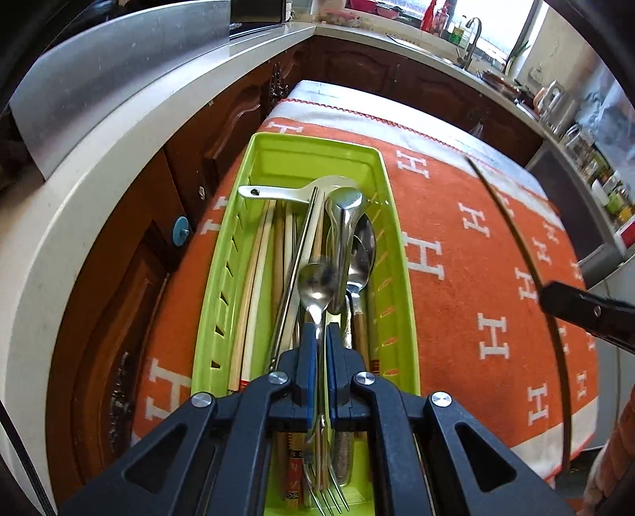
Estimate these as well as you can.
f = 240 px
which farther the point at (x=168, y=360) vs the point at (x=431, y=156): point at (x=431, y=156)
which farther the point at (x=453, y=329) vs the point at (x=334, y=114): point at (x=334, y=114)
which farther the point at (x=291, y=416) vs the point at (x=510, y=298): point at (x=510, y=298)
estimated 3D distance, the point at (x=291, y=416) to the point at (x=510, y=298) (mm): 270
distance from the point at (x=334, y=114) to the point at (x=431, y=156) (mm): 160
est. distance the point at (x=161, y=237) to the point at (x=453, y=329) (mm): 301
camera-to-point at (x=161, y=237) distance (mm): 224
